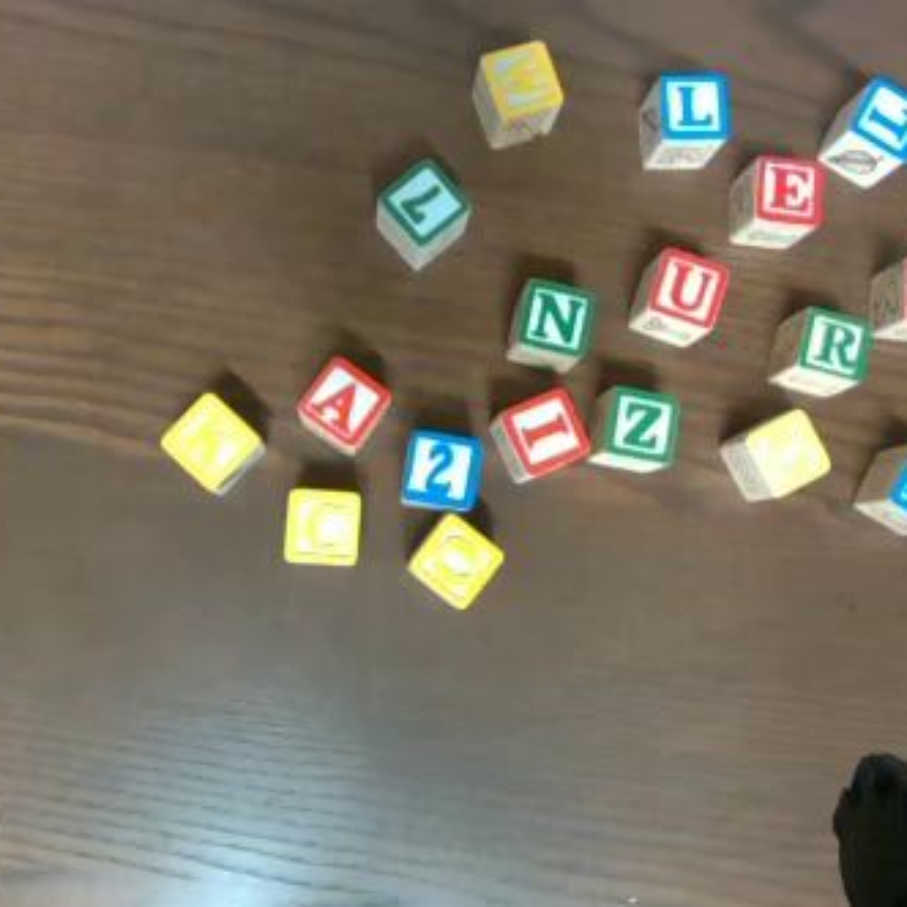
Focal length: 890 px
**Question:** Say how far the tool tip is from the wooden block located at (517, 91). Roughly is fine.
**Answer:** 14 in

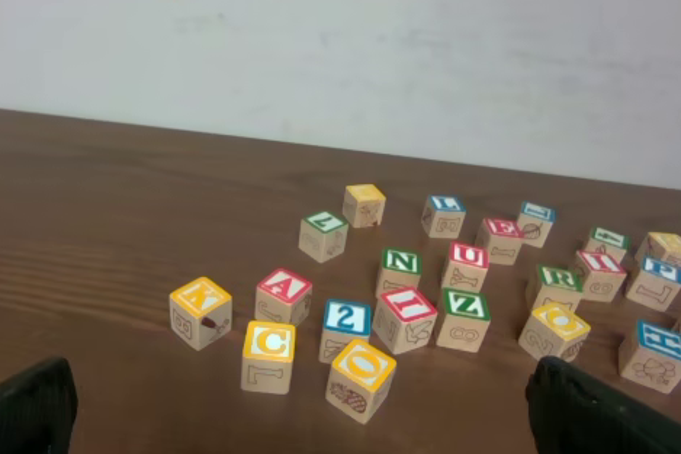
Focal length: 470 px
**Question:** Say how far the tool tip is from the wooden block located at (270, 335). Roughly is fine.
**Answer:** 8 in

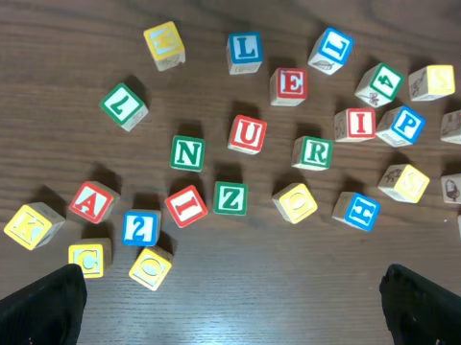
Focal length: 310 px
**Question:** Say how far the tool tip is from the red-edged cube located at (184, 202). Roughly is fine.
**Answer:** 8 in

